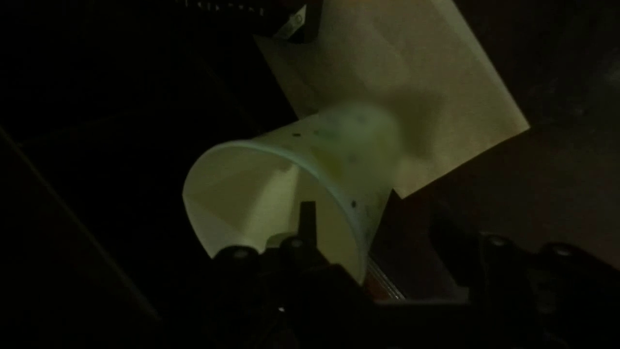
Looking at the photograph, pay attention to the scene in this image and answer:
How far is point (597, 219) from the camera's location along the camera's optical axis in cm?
18.1

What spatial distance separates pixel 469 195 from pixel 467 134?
38 millimetres

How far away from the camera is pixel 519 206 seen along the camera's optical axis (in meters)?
0.197

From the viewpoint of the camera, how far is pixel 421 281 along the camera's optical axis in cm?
25.2

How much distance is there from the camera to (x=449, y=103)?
189 mm

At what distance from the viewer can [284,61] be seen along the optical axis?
223 mm

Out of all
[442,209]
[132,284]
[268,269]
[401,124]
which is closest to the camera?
[268,269]

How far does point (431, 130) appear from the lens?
20.0cm

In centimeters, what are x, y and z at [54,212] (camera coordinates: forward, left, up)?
(18.2, 13.2, -1.8)

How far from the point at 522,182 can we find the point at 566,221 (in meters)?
0.030

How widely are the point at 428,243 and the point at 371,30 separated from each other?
0.453ft

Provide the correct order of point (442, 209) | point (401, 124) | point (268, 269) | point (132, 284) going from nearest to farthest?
point (268, 269) → point (442, 209) → point (132, 284) → point (401, 124)

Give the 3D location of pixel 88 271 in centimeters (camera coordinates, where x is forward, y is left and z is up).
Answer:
(18.2, 11.5, -4.9)

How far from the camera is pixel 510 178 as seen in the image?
19.2cm

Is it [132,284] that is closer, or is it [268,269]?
[268,269]

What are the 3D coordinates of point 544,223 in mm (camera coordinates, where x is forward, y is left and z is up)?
(194, -126, -26)

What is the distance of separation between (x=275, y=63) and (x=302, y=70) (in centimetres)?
2.0

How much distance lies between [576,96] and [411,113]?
0.075 m

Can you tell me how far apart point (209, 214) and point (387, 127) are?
106 mm

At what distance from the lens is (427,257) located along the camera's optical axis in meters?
0.240

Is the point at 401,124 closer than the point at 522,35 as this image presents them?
No

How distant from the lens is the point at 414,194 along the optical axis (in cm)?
22.4
